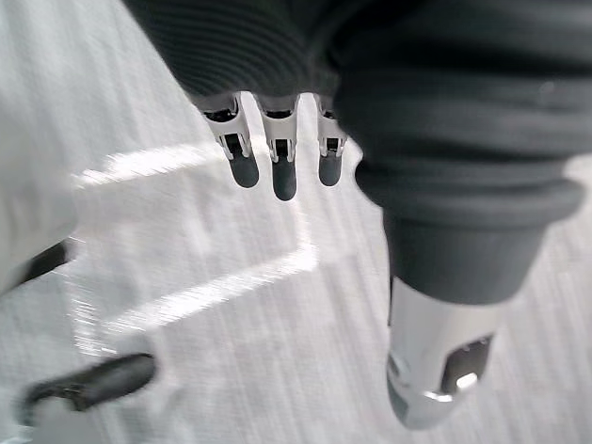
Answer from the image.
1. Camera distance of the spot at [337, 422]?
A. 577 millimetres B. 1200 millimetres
A.
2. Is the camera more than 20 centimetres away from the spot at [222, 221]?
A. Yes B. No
A.
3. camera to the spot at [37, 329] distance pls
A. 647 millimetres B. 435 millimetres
B.
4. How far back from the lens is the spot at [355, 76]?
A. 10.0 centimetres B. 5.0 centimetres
B.
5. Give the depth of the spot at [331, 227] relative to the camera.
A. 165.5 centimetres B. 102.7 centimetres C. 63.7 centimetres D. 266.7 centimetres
C.
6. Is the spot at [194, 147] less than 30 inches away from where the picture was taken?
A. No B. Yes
B.
